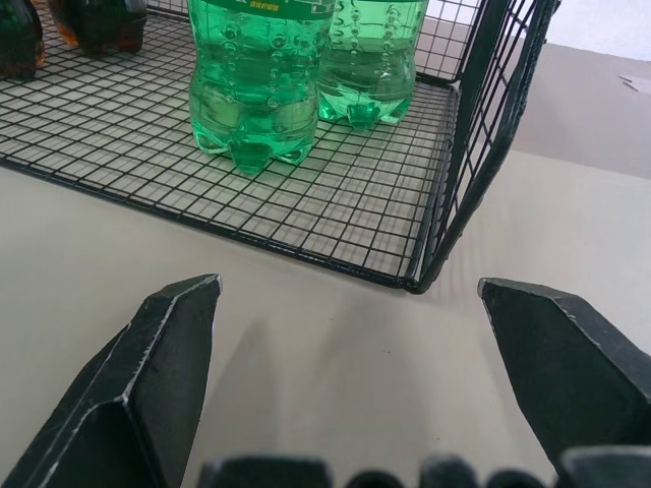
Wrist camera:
the surface at (x=97, y=199) distance from viewpoint = 16.8 centimeters
point-to-point distance the surface at (x=257, y=417)–the surface at (x=211, y=216) = 8.9 centimeters
farthest of the surface at (x=211, y=216) and the surface at (x=257, y=417) = the surface at (x=211, y=216)
distant one of the surface at (x=89, y=207), the surface at (x=192, y=404) = the surface at (x=89, y=207)
